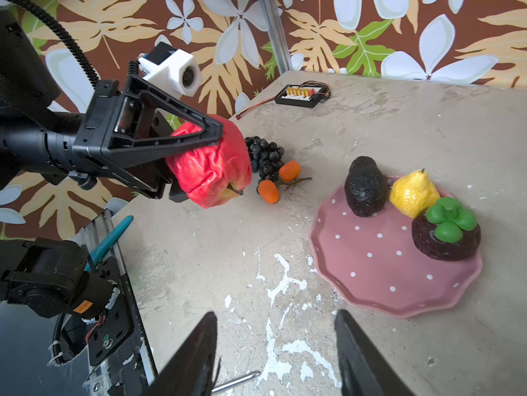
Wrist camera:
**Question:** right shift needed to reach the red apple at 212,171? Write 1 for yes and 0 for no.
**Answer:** 0

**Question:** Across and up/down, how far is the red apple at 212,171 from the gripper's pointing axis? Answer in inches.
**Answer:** 1.8 inches to the left / 1.0 inches up

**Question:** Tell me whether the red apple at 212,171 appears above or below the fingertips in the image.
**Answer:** above

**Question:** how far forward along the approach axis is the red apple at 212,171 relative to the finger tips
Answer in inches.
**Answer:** 4.1 inches

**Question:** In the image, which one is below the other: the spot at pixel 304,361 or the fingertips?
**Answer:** the spot at pixel 304,361

